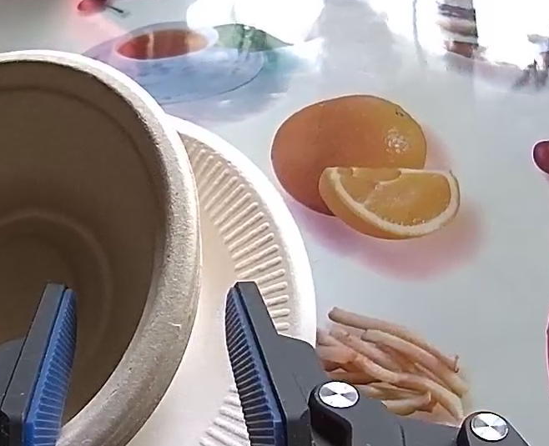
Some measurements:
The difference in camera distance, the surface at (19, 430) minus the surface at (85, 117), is -71 mm.
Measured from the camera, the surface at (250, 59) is 246 mm away.
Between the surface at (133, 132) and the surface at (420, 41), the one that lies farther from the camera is the surface at (420, 41).
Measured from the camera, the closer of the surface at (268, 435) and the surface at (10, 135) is the surface at (268, 435).
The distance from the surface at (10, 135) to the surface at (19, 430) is 109 mm.
